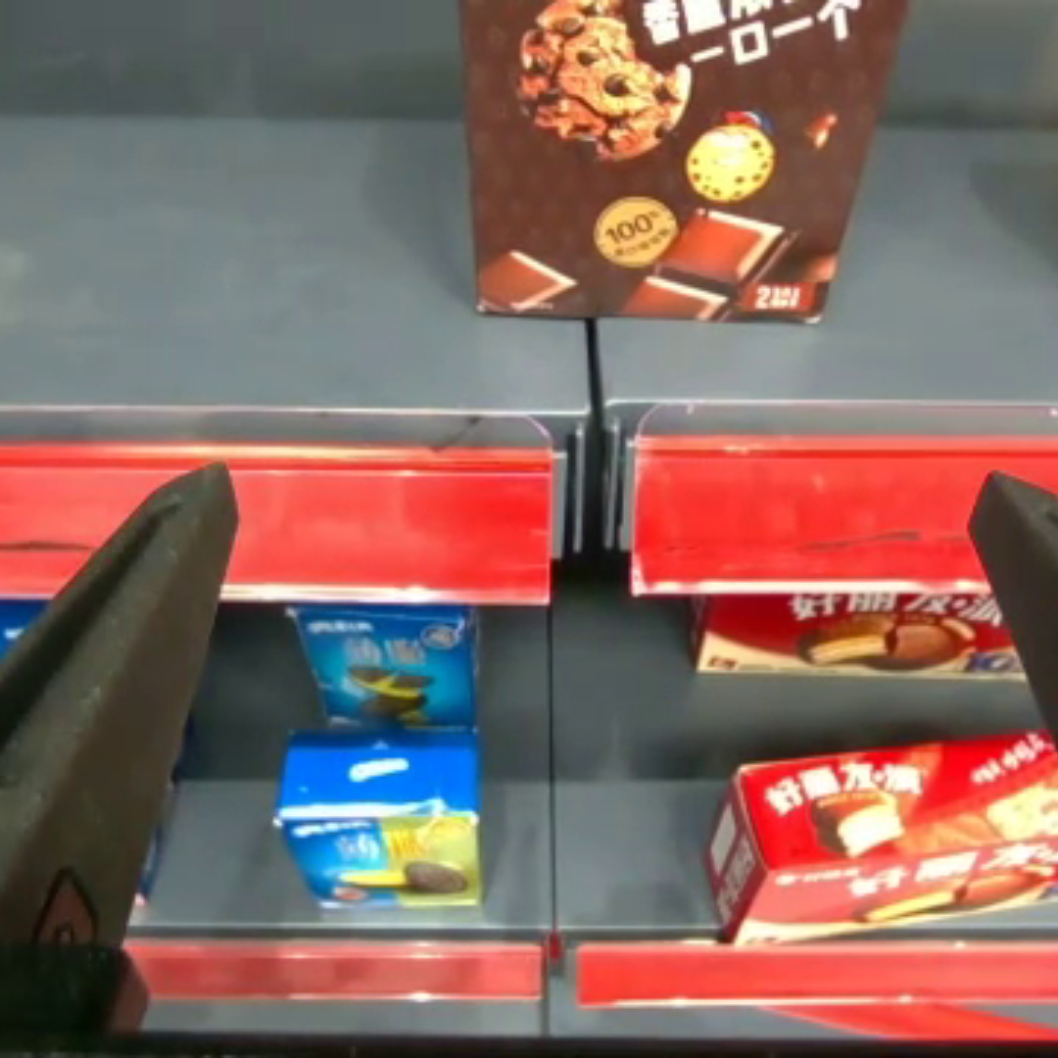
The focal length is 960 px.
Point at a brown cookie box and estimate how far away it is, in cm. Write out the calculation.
Location: (786, 74)
Edges: (471, 160), (862, 160)
Span in the image = 862 − 471 = 391 px
Real span ≈ 8.3 cm
Depth = focal length × real span / span in the image = 960 × 8.3 / 391 = 20.4 cm
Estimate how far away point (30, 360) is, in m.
0.24
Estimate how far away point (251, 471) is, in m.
0.22
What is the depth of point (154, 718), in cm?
9.5
